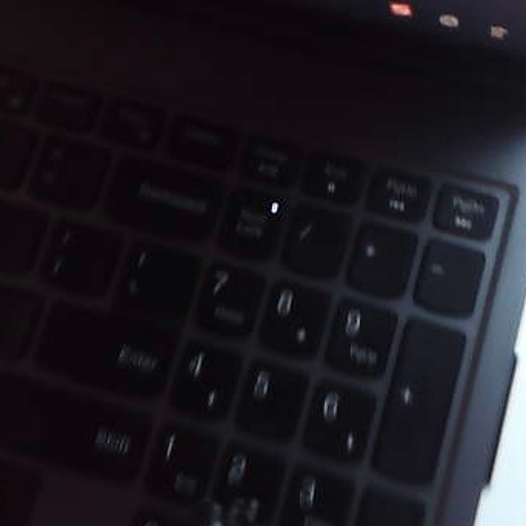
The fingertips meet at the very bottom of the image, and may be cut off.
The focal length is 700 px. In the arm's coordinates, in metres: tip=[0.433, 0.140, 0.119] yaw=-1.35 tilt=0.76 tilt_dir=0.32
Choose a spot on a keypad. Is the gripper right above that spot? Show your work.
Keypad: at (291, 389)
Spot straight below the gripper: (269, 455)
Offset right in the image ≈ 0.005 m
Offset up in the image ≈ 0.014 m
Image right, in the arm's axes = (cos(yaw), sin(yaw)) = (cos(-1.35), sin(-1.35)) = (0.219, -0.976)
Image up, in the arm's axes = (-sin(yaw), cos(yaw)) = (0.976, 0.219)
Move = offset right * image right + offset up * image up = 0.005 * (0.219, -0.976) + 0.014 * (0.976, 0.219) = (0.015, -0.002) m
New position = tip + move = (0.433, 0.140) + (0.015, -0.002) = (0.448, 0.138) m
Distance to move = sqrt(0.015^2 + (-0.002)^2) = 0.015 m
Lined up (within 0.02 m)? 0.015 < 0.02, so yes
